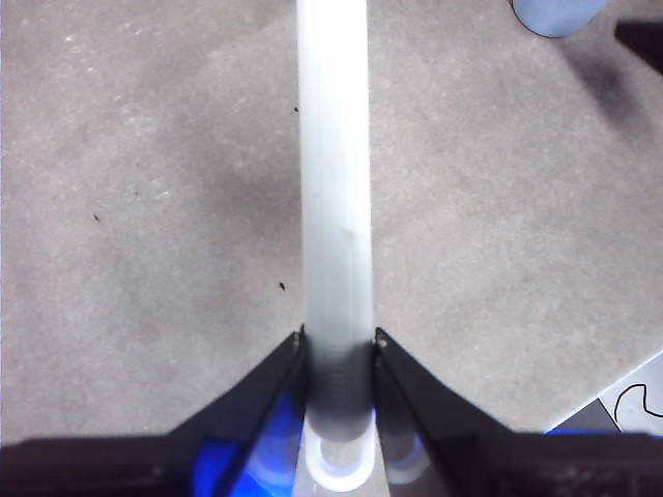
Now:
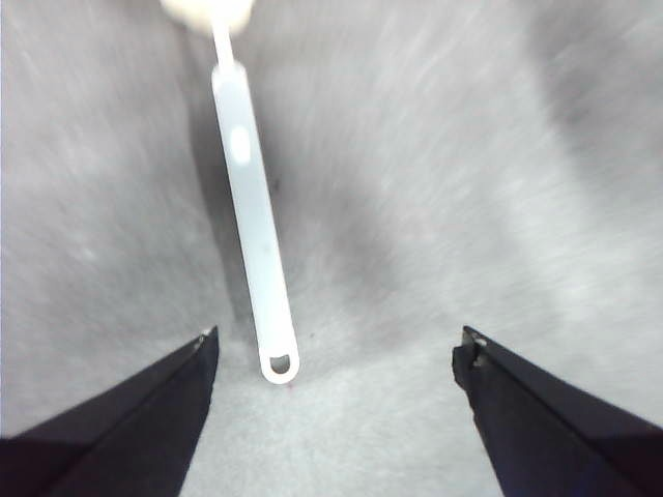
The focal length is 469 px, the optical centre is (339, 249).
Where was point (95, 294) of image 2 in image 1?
[176, 222]
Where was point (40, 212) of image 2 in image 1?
[120, 171]
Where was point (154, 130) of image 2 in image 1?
[188, 88]
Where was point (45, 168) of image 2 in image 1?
[114, 137]
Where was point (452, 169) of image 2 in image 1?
[445, 53]
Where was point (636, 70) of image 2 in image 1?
out of view
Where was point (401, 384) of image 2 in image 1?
[438, 241]
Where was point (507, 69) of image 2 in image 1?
out of view
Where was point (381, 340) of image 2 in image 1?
[413, 209]
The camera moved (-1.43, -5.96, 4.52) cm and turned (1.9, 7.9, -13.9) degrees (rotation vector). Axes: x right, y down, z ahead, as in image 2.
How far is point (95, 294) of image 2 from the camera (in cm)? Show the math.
Same point in image 1: (176, 222)
Lens distortion: small
With the camera's turn undone = (176, 222) rotated by (-1.9, -7.9, 13.9) degrees = (111, 188)
Disparity in y = 188 − 294 = -106 px
Pixels from centre = 188 − 249 = -61 px
Depth = (focal length × move down − pixels from centre × move ahead) ÷ disparity = (469 × (-5.96) − (-61) × 4.52) ÷ (-106) = (-2795.24 − (-275.72)) ÷ (-106) = -2519.52 ÷ (-106) = 23.8 cm
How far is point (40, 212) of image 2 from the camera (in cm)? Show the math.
Same point in image 1: (120, 171)
Lens distortion: small
With the camera's turn undone = (120, 171) rotated by (-1.9, -7.9, 13.9) degrees = (64, 120)
Disparity in y = 120 − 212 = -92 px
Pixels from centre = 120 − 249 = -129 px
Depth = (focal length × move down − pixels from centre × move ahead) ÷ disparity = (469 × (-5.96) − (-129) × 4.52) ÷ (-92) = (-2795.24 − (-583.08)) ÷ (-92) = -2212.16 ÷ (-92) = 24.0 cm
